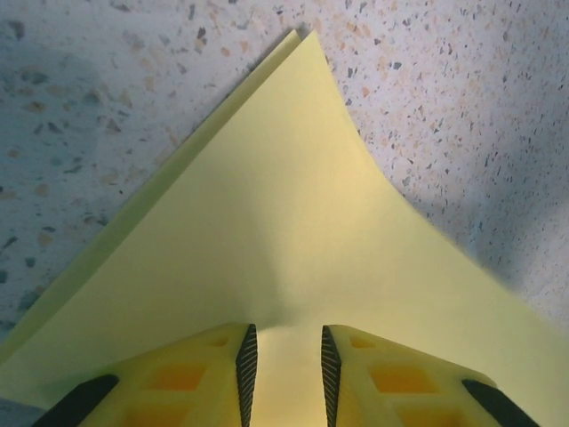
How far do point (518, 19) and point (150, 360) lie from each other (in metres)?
0.189

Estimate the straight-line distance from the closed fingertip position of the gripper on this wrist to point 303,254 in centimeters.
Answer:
2.3

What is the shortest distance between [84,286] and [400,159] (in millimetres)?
100

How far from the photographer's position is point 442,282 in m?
0.157

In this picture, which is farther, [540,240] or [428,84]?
[540,240]

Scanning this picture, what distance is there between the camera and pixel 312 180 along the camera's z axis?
0.309 ft

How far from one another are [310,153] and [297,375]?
0.227 ft

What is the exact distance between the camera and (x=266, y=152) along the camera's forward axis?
0.084 metres

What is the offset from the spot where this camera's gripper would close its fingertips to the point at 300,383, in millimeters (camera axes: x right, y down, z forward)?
(4, 21, 18)

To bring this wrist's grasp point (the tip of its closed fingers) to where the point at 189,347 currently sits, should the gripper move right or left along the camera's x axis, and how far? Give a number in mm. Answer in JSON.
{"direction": "left", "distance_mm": 22}

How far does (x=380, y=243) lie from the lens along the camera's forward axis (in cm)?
11.9

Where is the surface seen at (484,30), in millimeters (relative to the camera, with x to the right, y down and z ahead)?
(78, -71, 134)

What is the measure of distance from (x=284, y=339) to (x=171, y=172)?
0.193 ft

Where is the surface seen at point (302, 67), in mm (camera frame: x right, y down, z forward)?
(5, -36, 86)

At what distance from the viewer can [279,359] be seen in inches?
4.03

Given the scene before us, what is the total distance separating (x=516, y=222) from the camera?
0.654 feet

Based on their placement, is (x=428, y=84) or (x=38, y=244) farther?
(x=428, y=84)

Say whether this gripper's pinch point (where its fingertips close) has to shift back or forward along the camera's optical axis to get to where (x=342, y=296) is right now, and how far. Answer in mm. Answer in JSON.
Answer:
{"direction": "forward", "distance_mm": 19}

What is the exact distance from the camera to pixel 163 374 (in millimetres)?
67

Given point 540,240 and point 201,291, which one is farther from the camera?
point 540,240

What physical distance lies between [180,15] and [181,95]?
15 mm

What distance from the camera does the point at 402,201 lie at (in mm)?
124

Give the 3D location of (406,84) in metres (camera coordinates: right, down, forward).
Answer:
(0.040, -0.042, 0.112)

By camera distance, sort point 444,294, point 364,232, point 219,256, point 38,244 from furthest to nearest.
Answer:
point 444,294 > point 364,232 > point 219,256 > point 38,244

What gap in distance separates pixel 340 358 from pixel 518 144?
0.547 feet

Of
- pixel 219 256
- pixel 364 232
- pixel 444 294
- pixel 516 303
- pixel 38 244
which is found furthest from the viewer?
pixel 516 303

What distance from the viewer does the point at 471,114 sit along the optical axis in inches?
5.57
